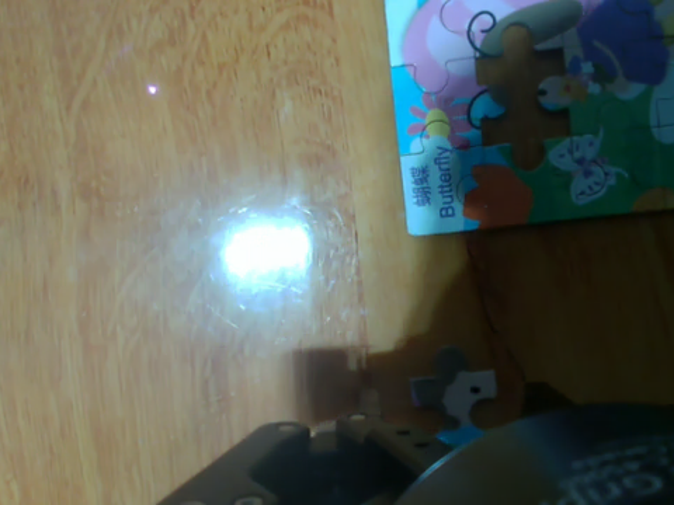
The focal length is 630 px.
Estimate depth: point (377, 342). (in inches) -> 9.1 inches.
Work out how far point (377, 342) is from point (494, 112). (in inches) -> 3.7 inches.
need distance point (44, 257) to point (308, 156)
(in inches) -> 4.0 inches.
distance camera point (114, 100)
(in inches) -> 9.1 inches.
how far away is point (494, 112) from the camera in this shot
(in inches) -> 8.9 inches.
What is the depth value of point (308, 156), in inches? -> 9.0 inches.
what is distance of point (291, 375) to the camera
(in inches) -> 9.2 inches.
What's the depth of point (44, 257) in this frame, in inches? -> 9.1 inches.
